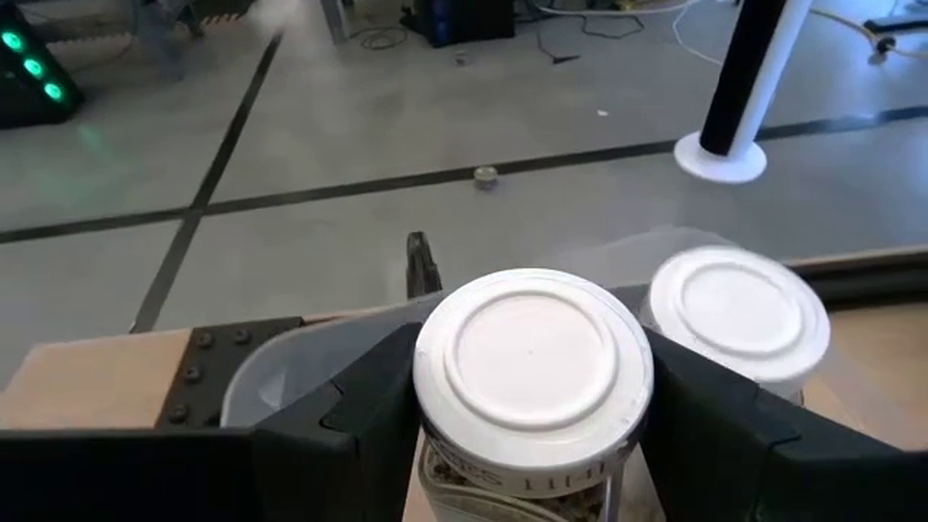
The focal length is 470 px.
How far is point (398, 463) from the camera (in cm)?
8.2
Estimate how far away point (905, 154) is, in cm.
158.2
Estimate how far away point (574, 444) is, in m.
0.077
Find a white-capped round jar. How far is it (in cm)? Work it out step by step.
Position in the image: (532, 367)
Opposite edges: (415, 382), (651, 382)
Size in the image = 651 - 415 = 236 px
Physical size ~ 4.3 cm
Distance = focal length * physical size / size in the image = 470 * 4.3 / 236 = 8.6 cm
